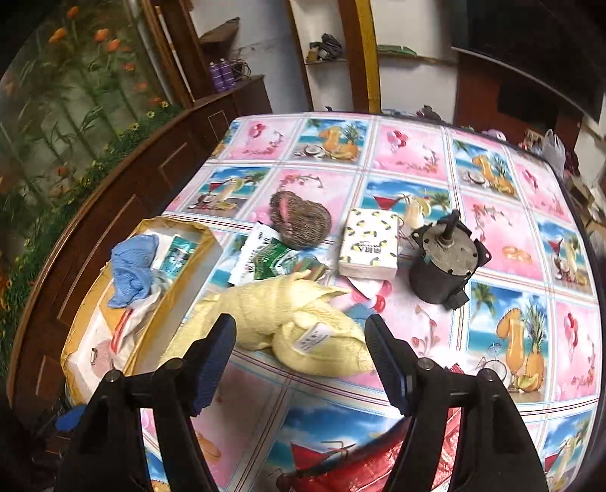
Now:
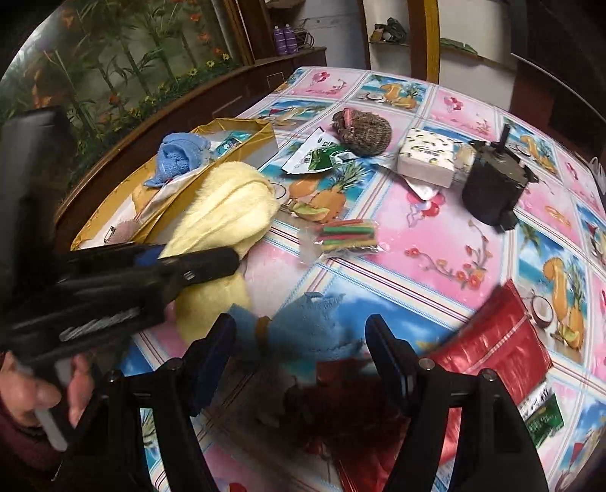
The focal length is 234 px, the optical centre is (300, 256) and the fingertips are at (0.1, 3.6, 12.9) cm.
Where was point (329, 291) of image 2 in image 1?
[291, 406]
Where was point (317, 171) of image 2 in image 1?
[262, 280]
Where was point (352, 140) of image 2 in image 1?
[290, 239]
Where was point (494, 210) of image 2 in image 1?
[442, 293]
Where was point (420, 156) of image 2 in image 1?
[360, 259]
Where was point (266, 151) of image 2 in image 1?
[210, 260]
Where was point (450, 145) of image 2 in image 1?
[393, 227]
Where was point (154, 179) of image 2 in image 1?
[116, 299]
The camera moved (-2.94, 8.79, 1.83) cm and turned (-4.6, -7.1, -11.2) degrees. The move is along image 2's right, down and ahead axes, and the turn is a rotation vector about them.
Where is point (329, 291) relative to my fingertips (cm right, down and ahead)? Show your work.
Match in image 1: (291, 406)
Lens distortion: too large to triangulate
Depth ~ 16.2 cm
Right of the camera = (x - centre x) * depth / focal length = (329 - 300) * 16.2 / 234 = 2.0 cm
Down from the camera = (y - centre y) * depth / focal length = (291 - 256) * 16.2 / 234 = 2.4 cm
Offset = (right, down, depth) - fingertips = (2.0, 2.4, 16.2) - (0.1, 3.6, 12.9) = (1.9, -1.2, 3.3) cm
If I closed now, would that point be between the fingertips? no
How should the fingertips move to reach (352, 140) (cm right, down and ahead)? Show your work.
Match in image 1: (290, 239)
Lens distortion: too large to triangulate
Depth ~ 22.1 cm
Right of the camera ~ 5.5 cm
Down from the camera ~ -12.3 cm
Offset = (right, down, depth) - fingertips = (5.5, -12.3, 22.1) - (0.1, 3.6, 12.9) = (5.4, -15.9, 9.2) cm
If I closed now, would that point be between the fingertips? no
